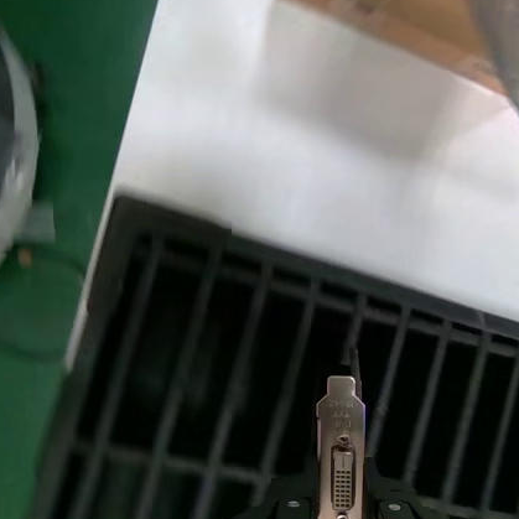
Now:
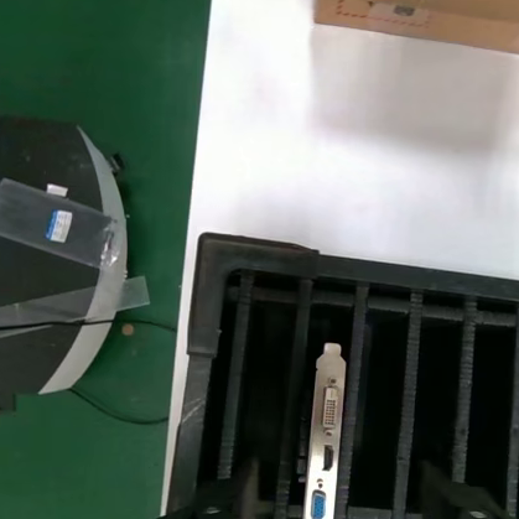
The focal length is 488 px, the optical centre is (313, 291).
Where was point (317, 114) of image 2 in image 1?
[262, 87]
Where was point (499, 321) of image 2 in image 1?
[384, 318]
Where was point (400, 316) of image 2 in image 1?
[298, 300]
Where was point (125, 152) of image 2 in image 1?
[49, 63]
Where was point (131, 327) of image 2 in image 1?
[29, 256]
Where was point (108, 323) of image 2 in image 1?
[3, 249]
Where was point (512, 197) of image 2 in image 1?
[424, 206]
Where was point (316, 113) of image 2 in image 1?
[261, 85]
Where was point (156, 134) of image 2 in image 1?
[89, 53]
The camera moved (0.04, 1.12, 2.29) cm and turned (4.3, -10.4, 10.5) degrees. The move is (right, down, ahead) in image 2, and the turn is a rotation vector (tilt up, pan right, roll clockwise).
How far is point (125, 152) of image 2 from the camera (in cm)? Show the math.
Match in image 1: (49, 63)
Lens distortion: small
Corrected for the turn = (49, 63) rotated by (-4.3, 10.4, -10.5) degrees = (130, 160)
Shift in y = 160 - 152 = 8 px, too small to triangulate
Depth by eye ≈ 112.9 cm
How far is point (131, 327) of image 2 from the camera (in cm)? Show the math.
Match in image 1: (29, 256)
Lens distortion: small
Corrected for the turn = (29, 256) rotated by (-4.3, 10.4, -10.5) degrees = (138, 334)
Shift in x = 138 - 131 = 7 px, too small to triangulate
Depth by eye ≈ 109.1 cm
